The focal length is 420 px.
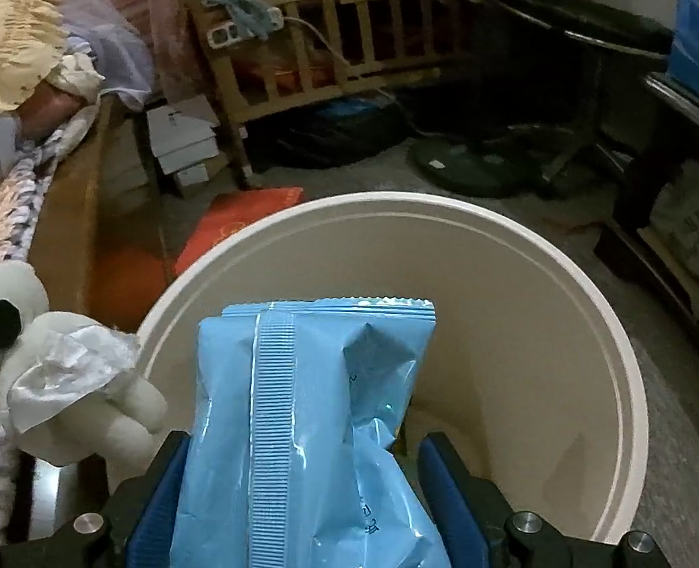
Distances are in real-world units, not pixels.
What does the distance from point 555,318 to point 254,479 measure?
198mm

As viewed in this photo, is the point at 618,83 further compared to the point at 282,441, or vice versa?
the point at 618,83

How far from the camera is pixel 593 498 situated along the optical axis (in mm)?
152

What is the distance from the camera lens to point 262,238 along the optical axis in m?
0.257

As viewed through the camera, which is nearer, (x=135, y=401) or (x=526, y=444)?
(x=135, y=401)

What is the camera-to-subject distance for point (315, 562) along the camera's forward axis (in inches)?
3.01

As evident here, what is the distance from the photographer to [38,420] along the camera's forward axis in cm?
11.4

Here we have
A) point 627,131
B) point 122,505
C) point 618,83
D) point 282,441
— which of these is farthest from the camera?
point 627,131

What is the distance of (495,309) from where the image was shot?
0.270 meters

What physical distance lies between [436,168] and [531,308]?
2.829 ft

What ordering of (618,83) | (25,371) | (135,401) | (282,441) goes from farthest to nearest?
(618,83), (135,401), (25,371), (282,441)

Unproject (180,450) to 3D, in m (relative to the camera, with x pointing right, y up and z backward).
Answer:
(-0.044, -0.043, -0.095)

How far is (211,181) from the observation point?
111.5 cm

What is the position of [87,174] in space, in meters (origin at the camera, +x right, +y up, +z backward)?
(-0.282, 0.130, -0.380)

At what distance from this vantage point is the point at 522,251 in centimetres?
23.3

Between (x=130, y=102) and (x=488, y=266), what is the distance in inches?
27.81

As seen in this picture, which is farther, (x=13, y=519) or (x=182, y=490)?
(x=13, y=519)

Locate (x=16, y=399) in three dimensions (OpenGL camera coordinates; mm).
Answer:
(-123, -40, -113)

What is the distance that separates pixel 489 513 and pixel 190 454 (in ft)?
0.245

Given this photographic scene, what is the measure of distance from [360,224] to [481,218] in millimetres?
77

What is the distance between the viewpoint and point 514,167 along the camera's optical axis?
1016mm

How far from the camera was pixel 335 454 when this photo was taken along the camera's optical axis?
0.304 ft

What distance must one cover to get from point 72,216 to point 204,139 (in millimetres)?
787
